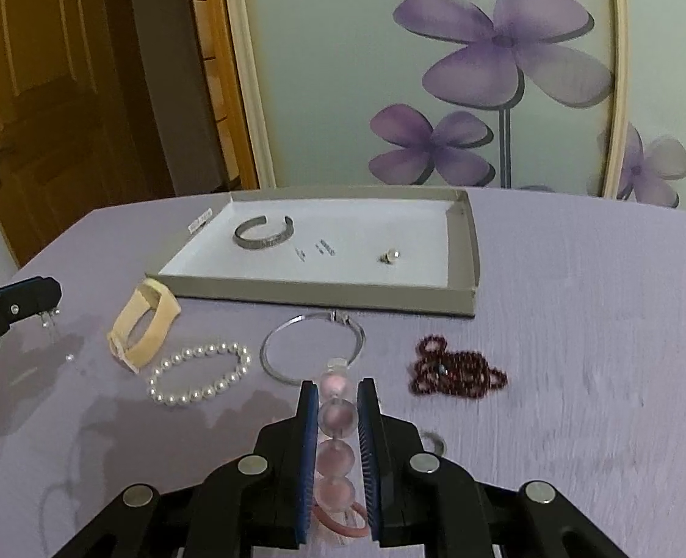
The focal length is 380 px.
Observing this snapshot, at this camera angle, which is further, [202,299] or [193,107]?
[193,107]

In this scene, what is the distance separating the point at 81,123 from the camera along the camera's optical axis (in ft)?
3.962

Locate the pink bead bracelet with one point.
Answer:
(337, 453)

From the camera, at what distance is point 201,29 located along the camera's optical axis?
7.075 ft

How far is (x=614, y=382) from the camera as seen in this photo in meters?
0.198

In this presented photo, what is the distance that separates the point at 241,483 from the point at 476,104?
80.5 centimetres

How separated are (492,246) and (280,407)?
252 mm

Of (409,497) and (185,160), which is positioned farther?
(185,160)

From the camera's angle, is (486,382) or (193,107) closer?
(486,382)

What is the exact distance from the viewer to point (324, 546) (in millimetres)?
146

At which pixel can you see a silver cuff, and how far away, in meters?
(264, 232), 0.418 meters

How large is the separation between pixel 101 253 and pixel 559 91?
2.908ft

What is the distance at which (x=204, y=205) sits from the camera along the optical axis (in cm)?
52.1

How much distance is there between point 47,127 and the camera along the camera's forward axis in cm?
103.9

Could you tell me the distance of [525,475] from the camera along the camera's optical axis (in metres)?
0.163

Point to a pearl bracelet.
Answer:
[199,371]

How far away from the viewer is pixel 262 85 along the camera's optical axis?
0.751m

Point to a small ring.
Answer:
[389, 256]

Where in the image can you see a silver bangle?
(312, 347)

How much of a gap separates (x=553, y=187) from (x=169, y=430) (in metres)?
0.865

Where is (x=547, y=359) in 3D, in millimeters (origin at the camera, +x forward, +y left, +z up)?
(226, -140, -53)

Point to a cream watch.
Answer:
[144,328]

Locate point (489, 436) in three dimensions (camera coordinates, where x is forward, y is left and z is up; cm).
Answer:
(18.7, -8.3, -8.8)
